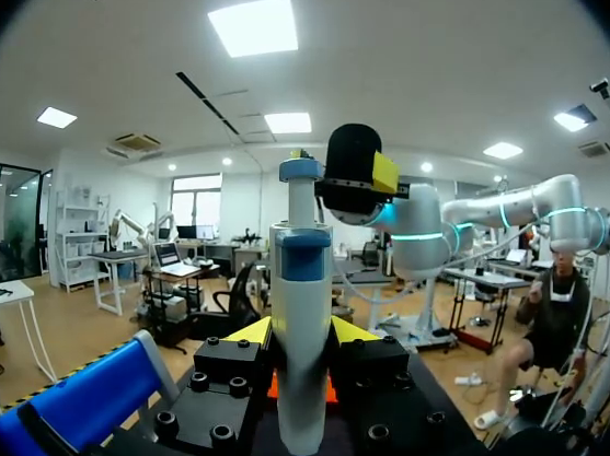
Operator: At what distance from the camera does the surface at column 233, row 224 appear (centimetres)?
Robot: 544.5 cm
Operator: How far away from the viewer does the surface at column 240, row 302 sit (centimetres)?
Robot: 157.2 cm
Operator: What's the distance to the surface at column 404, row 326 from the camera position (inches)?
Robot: 86.9 in
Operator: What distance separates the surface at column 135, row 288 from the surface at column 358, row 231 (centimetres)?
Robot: 484.8 cm
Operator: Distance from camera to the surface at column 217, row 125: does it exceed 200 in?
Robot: No
